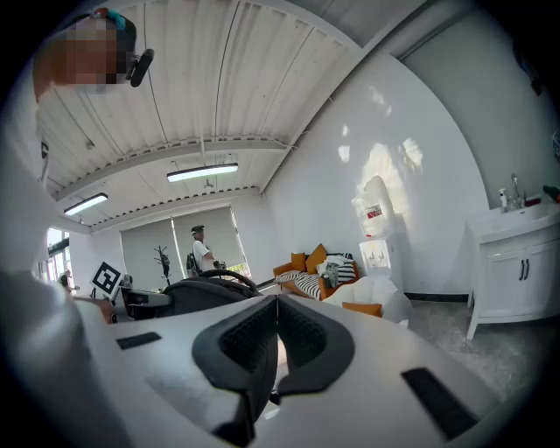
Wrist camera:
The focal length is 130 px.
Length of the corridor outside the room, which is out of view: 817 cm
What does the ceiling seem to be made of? The ceiling seems to be made of ridged metal sheets.
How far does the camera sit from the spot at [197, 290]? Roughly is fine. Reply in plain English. Looks like 1 foot.
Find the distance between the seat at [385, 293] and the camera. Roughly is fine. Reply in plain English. The depth is 3 feet.
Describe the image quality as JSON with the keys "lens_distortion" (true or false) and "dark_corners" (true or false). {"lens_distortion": true, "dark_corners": true}
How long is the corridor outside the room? The corridor outside the room is 817 cm long.
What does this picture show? A wide-angle view from behind a dark two-fingered gripper shows a bright room with white walls, a sofa with cushions, a water dispenser, a sink cabinet and people, one of them close to the camera with a blurred face.
